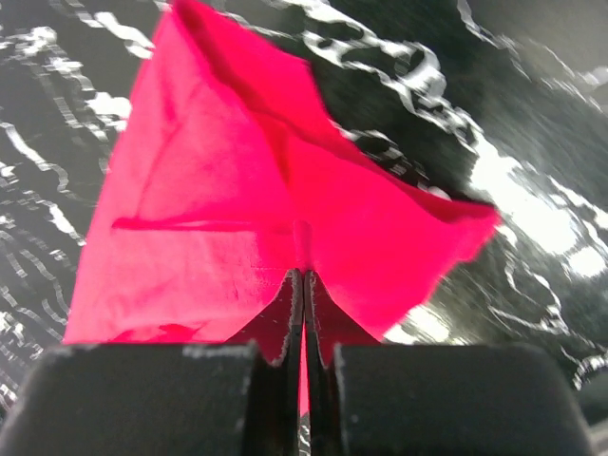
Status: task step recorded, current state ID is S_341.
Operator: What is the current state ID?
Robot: S_341
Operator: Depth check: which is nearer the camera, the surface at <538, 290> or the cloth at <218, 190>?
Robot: the surface at <538, 290>
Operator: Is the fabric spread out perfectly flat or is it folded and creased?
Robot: Folded and creased
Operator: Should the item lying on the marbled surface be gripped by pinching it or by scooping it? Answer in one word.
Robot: Pinching
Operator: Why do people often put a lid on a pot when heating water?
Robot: A lid keeps the heat in, so the water boils sooner.
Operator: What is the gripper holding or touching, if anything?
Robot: Possibly touching the bright fabric
